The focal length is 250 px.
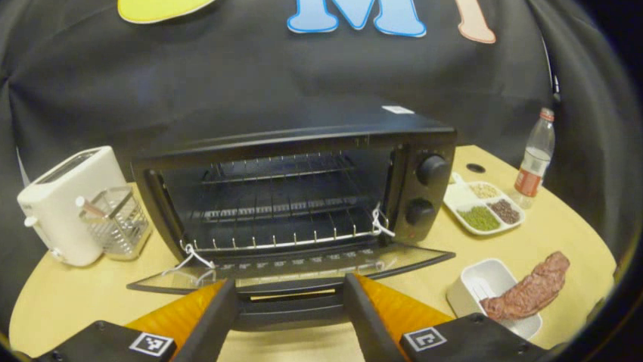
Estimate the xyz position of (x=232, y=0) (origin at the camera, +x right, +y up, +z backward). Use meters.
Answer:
(-0.172, 0.447, -0.357)

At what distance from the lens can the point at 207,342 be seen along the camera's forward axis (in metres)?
0.075

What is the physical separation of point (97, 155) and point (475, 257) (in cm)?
66.6

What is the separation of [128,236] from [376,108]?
0.433 metres

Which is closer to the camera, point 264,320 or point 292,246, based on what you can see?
point 264,320

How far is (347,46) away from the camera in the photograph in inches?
18.55

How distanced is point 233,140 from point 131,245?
0.279 meters

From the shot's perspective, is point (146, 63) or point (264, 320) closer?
point (264, 320)

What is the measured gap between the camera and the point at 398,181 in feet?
0.860

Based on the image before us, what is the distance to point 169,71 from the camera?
410mm

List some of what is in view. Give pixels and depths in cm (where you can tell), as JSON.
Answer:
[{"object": "pale wooden counter", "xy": [86, 273]}, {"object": "clear holder", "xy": [116, 221]}, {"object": "small white rectangular tray", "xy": [476, 279], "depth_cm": 24.9}, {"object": "white toaster", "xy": [64, 202]}, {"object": "black electric oven", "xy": [297, 191]}, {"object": "plastic bottle", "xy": [535, 161]}]

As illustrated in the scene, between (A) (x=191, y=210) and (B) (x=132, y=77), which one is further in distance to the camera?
(B) (x=132, y=77)

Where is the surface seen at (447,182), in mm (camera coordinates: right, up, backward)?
(155, -4, -268)

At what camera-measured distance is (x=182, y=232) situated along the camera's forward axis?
246 mm

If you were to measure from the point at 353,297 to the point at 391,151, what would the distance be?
18.1cm

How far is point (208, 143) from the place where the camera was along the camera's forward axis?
8.10 inches

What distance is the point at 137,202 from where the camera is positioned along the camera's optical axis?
1.064ft

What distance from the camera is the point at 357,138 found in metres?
0.219
